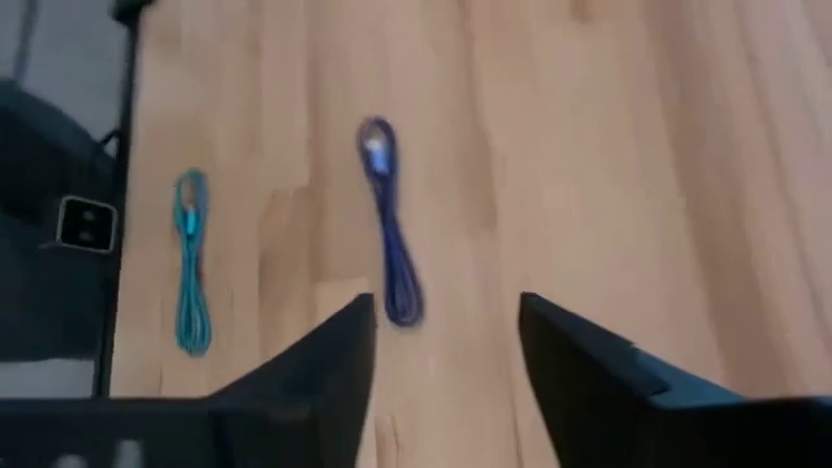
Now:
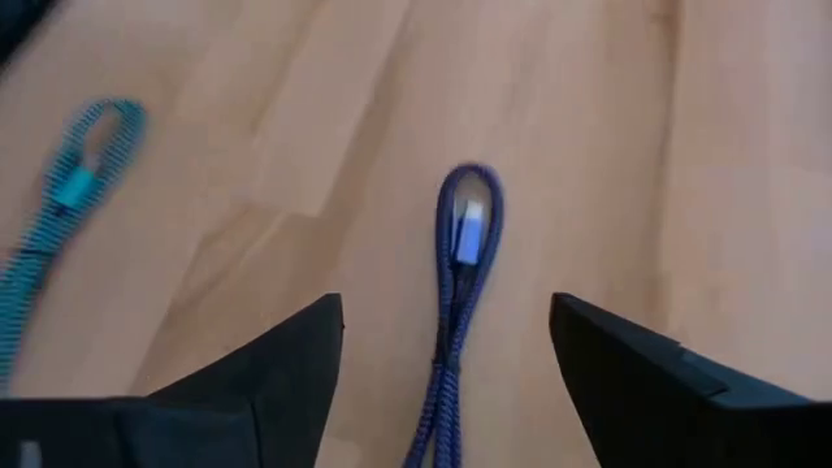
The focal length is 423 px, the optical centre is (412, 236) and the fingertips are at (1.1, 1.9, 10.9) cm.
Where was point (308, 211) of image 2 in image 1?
[303, 182]
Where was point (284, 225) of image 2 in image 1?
[294, 198]
